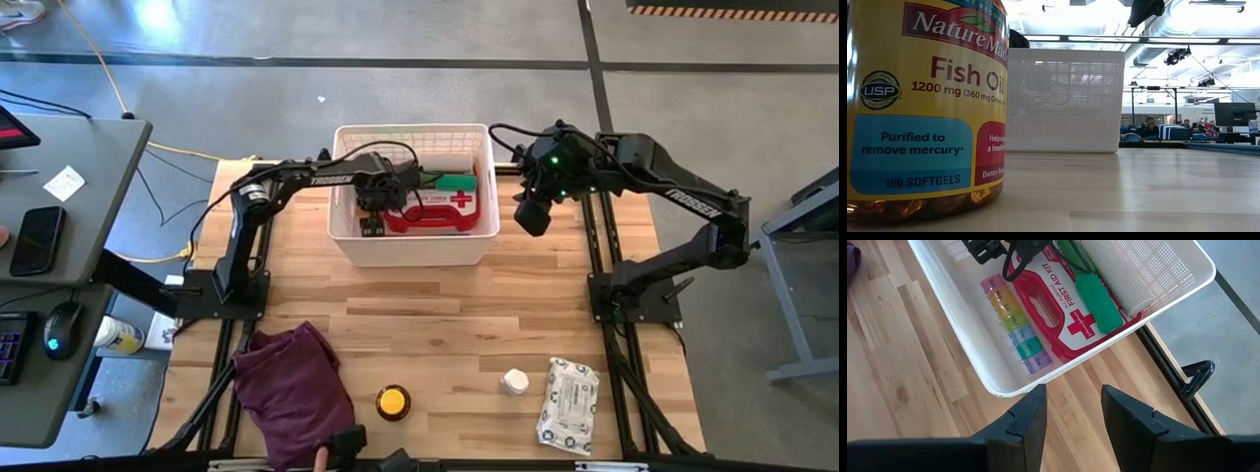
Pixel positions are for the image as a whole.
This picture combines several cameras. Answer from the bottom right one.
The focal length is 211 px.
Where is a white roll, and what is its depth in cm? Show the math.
Location: (1121, 272)
Opposite edges: (1105, 280), (1130, 263)
Size in pixels = sqrt((1130 - 1105)^2 + (280 - 263)^2) = 30 px
True size ≈ 5.0 cm
Distance from the camera = focal length * true size / size in pixels = 211 * 5.0 / 30 = 35.2 cm
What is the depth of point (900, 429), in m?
0.380
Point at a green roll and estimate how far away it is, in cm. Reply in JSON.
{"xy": [1095, 298], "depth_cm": 35.9}
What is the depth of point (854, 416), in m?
0.380
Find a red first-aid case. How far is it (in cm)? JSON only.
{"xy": [1053, 301], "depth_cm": 37.7}
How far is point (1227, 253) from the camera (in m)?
1.628
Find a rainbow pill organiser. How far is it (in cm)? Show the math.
Location: (1016, 327)
Opposite edges: (1005, 329), (1026, 317)
Size in pixels = sqrt((1026 - 1005)^2 + (329 - 317)^2) = 24 px
True size ≈ 4.8 cm
Distance from the camera = focal length * true size / size in pixels = 211 * 4.8 / 24 = 42.2 cm
